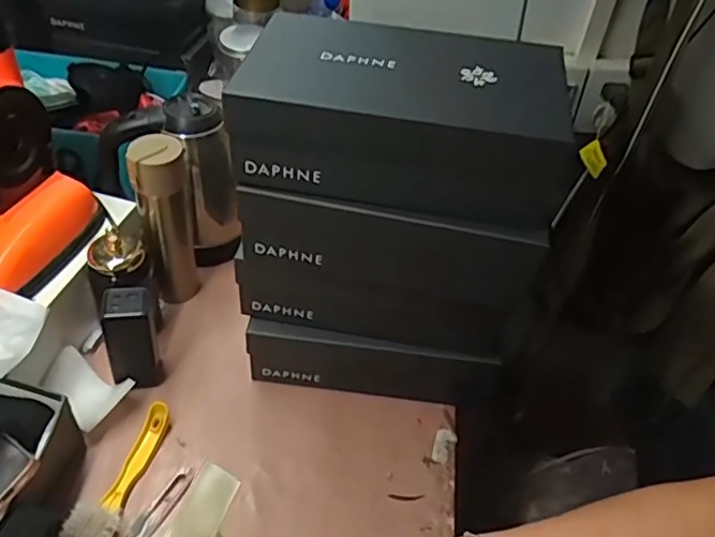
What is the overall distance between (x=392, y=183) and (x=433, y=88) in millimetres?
105

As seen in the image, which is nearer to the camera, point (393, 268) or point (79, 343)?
point (393, 268)

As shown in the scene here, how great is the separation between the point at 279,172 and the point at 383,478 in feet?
1.20

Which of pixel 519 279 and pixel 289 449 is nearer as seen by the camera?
pixel 519 279

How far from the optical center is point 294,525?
0.68 metres

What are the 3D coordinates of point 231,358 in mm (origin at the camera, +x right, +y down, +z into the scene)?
(-168, 119, 829)

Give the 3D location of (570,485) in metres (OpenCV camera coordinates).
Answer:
(0.349, 0.356, 1.051)

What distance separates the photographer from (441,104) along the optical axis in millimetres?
630

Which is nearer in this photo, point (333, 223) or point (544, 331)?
point (333, 223)

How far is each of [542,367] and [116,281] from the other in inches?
26.09

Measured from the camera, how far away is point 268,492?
0.70 meters

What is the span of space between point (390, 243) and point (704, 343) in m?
0.54

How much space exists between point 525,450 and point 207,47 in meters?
0.97

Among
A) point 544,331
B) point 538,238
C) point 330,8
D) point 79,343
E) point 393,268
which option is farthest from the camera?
point 330,8

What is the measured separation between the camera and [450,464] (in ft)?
2.42

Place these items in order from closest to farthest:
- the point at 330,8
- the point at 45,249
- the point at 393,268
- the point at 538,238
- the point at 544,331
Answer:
1. the point at 538,238
2. the point at 393,268
3. the point at 45,249
4. the point at 544,331
5. the point at 330,8

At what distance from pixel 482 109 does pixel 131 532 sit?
21.94 inches

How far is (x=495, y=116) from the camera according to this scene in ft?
2.13

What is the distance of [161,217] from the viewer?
79.5cm

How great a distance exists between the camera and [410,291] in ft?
2.20

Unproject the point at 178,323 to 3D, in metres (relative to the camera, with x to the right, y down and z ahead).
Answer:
(-0.245, 0.075, 0.855)

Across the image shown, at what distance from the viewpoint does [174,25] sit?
3.918 feet

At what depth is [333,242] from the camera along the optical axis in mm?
636
